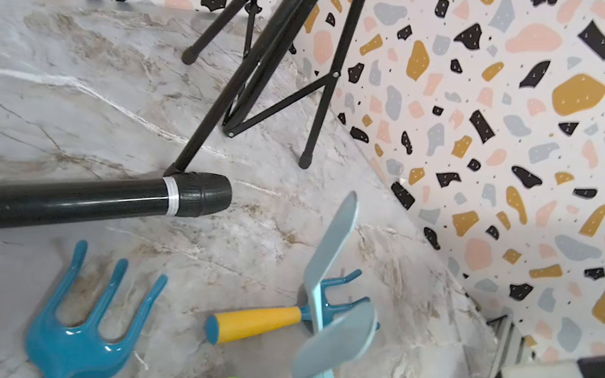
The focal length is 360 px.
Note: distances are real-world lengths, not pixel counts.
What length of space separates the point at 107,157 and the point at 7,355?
0.184 m

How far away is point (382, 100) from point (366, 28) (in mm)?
130

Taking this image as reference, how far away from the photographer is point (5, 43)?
1.251 ft

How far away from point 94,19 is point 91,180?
0.248 m

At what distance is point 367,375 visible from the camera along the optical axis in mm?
413

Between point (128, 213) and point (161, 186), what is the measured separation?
3.7 centimetres

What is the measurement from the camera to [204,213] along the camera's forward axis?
381 millimetres

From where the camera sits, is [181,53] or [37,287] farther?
[181,53]

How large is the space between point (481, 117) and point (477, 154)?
0.204 ft

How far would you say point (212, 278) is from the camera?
1.216 ft

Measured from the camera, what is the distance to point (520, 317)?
65.9 centimetres

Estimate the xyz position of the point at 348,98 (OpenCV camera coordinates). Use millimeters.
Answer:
(97, -175, 753)

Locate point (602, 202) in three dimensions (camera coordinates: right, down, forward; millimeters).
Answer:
(477, 21, 550)

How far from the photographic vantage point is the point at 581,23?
520 millimetres

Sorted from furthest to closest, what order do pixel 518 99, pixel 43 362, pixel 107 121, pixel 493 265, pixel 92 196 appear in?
1. pixel 493 265
2. pixel 518 99
3. pixel 107 121
4. pixel 92 196
5. pixel 43 362

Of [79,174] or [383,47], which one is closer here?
[79,174]

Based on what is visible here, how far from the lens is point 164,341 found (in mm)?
313

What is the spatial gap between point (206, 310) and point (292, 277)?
115mm

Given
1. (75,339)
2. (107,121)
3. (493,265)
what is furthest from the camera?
(493,265)

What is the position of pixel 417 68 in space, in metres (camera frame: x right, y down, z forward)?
(0.214, -0.206, 0.661)

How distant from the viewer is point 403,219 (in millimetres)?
636

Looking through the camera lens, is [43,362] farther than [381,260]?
No

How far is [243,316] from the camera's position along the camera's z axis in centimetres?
34.3
